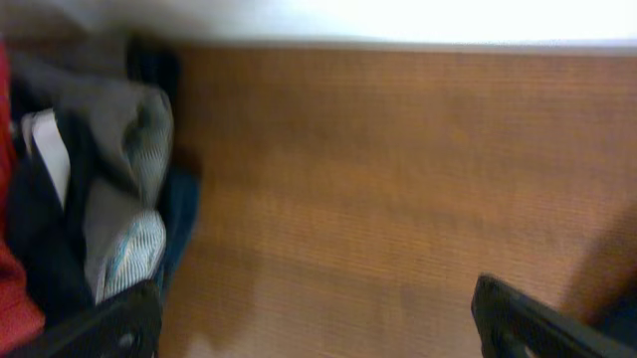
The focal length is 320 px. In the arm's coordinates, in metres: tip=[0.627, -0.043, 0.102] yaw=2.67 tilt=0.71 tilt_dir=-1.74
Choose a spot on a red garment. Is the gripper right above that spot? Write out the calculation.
Red garment: pixel (21, 314)
Spot straight below the gripper: (359, 272)
Offset right in the picture ≈ -0.141 m
Offset up in the picture ≈ -0.018 m
Picture right, in the arm's axes = (cos(yaw), sin(yaw)) = (cos(2.67), sin(2.67)) = (-0.891, 0.454)
Picture up, in the arm's axes = (-sin(yaw), cos(yaw)) = (-0.454, -0.891)
Move = offset right × picture right + offset up × picture up = -0.141 × (-0.891, 0.454) + (-0.018) × (-0.454, -0.891) = (0.134, -0.048) m
New position = tip + move = (0.627, -0.043) + (0.134, -0.048) = (0.761, -0.091) m
Distance to move = √(0.134² + (-0.048)²) = 0.142 m
Lined up (within 0.02 m)? 0.142 ≥ 0.02, so no
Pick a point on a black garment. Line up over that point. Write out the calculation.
Black garment: pixel (45, 235)
Spot straight below the gripper: (359, 272)
Offset right in the picture ≈ -0.156 m
Offset up in the picture ≈ 0.018 m
Picture right, in the arm's axes = (cos(yaw), sin(yaw)) = (cos(2.67), sin(2.67)) = (-0.891, 0.454)
Picture up, in the arm's axes = (-sin(yaw), cos(yaw)) = (-0.454, -0.891)
Move = offset right × picture right + offset up × picture up = -0.156 × (-0.891, 0.454) + 0.018 × (-0.454, -0.891) = (0.131, -0.087) m
New position = tip + move = (0.627, -0.043) + (0.131, -0.087) = (0.758, -0.130) m
Distance to move = √(0.131² + (-0.087)²) = 0.157 m
Lined up already (within 0.02 m)? 0.157 ≥ 0.02, so no
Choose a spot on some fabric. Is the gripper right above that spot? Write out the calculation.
Fabric: pixel (124, 230)
Spot straight below the gripper: (359, 272)
Offset right in the picture ≈ -0.121 m
Offset up in the picture ≈ 0.021 m
Picture right, in the arm's axes = (cos(yaw), sin(yaw)) = (cos(2.67), sin(2.67)) = (-0.891, 0.454)
Picture up, in the arm's axes = (-sin(yaw), cos(yaw)) = (-0.454, -0.891)
Move = offset right × picture right + offset up × picture up = -0.121 × (-0.891, 0.454) + 0.021 × (-0.454, -0.891) = (0.098, -0.074) m
New position = tip + move = (0.627, -0.043) + (0.098, -0.074) = (0.725, -0.117) m
Distance to move = √(0.098² + (-0.074)²) = 0.123 m
Lined up (within 0.02 m)? 0.123 ≥ 0.02, so no
